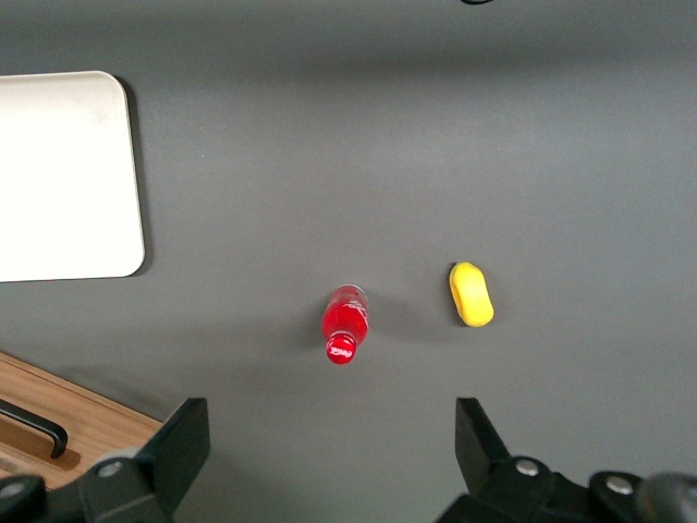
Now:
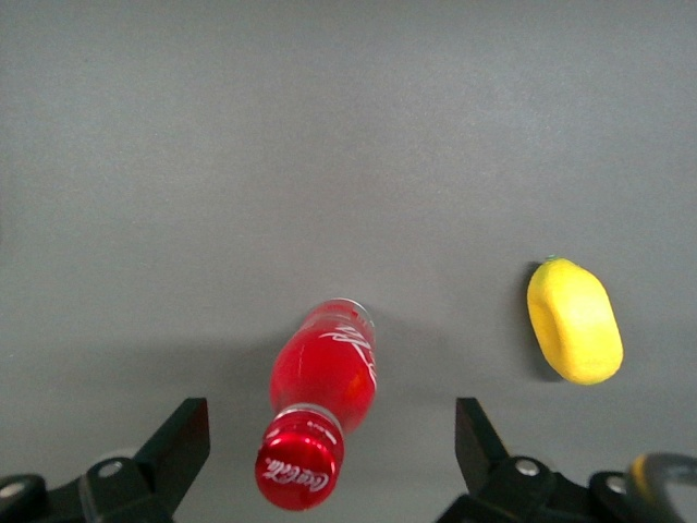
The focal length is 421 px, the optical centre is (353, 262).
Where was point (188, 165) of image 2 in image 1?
[262, 212]
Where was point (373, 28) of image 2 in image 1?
[363, 135]
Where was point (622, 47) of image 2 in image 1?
[501, 143]
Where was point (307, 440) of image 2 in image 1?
[345, 338]
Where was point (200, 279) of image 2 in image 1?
[270, 275]
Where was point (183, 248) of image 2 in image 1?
[260, 259]
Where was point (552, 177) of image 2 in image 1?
[463, 216]
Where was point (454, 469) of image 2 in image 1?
[411, 374]
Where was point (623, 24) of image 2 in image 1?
[501, 131]
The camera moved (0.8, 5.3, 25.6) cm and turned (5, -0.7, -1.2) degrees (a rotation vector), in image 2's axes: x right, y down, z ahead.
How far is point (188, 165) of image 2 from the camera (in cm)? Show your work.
In image 1: (262, 212)
Lens distortion: small
Without the rotation = (262, 212) rotated by (-5, 0.7, 1.2) degrees = (269, 247)
Disparity in y = 247 - 165 = 82 px
Pixels from centre = 247 - 262 = -15 px
Depth = (focal length * move down - pixels from centre * move ahead) / disparity = (421 * 5.3 - (-15) * 25.6) / 82 = (2231.3 - (-384)) / 82 = 2615.3 / 82 = 31.9 cm
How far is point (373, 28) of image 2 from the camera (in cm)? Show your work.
In image 1: (363, 135)
Lens distortion: small
Without the rotation = (363, 135) rotated by (-5, 0.7, 1.2) degrees = (370, 174)
Disparity in y = 174 - 28 = 146 px
Pixels from centre = 174 - 262 = -88 px
Depth = (focal length * move down - pixels from centre * move ahead) / disparity = (421 * 5.3 - (-88) * 25.6) / 146 = (2231.3 - (-2252.8)) / 146 = 4484.1 / 146 = 30.7 cm
